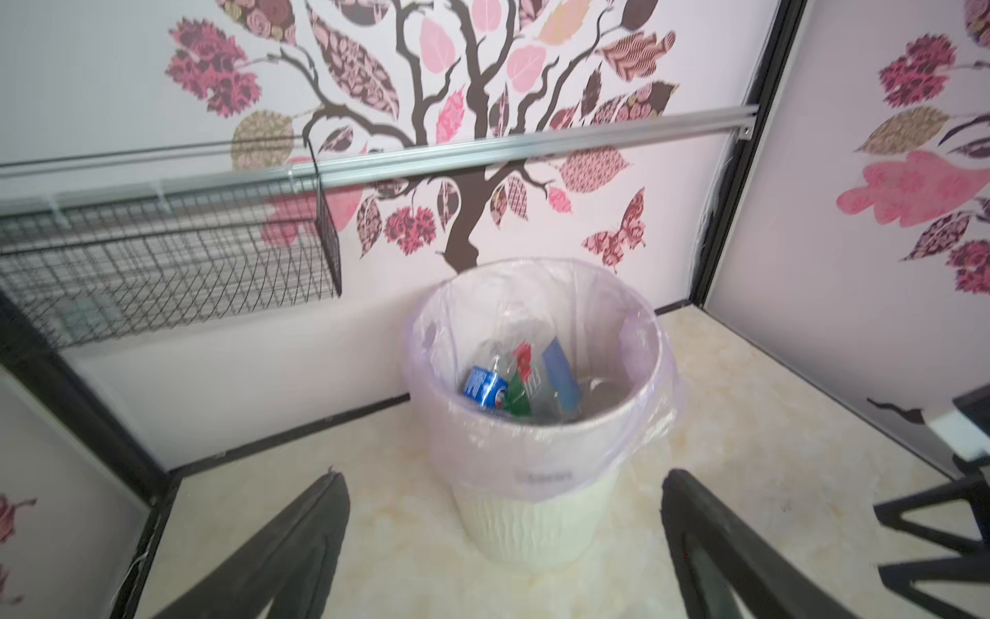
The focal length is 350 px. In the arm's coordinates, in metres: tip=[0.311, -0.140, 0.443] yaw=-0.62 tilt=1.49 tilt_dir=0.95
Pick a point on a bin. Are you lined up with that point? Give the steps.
Bin: pixel (535, 514)
Spot straight below the gripper: below the picture
Offset right in the picture ~ 0.029 m
Offset up in the picture ~ 0.132 m
Picture right, in the arm's axes = (cos(yaw), sin(yaw)) = (cos(-0.62), sin(-0.62)) = (0.814, -0.581)
Picture up, in the arm's axes = (-sin(yaw), cos(yaw)) = (0.581, 0.814)
Move = offset right * picture right + offset up * picture up = 0.029 * (0.814, -0.581) + 0.132 * (0.581, 0.814) = (0.100, 0.091) m
Target = tip + move = (0.311, -0.140) + (0.100, 0.091) = (0.411, -0.049) m
Length of the move = sqrt(0.100**2 + 0.091**2) = 0.135 m
Lined up (within 0.02 m)? 0.135 >= 0.02, so no
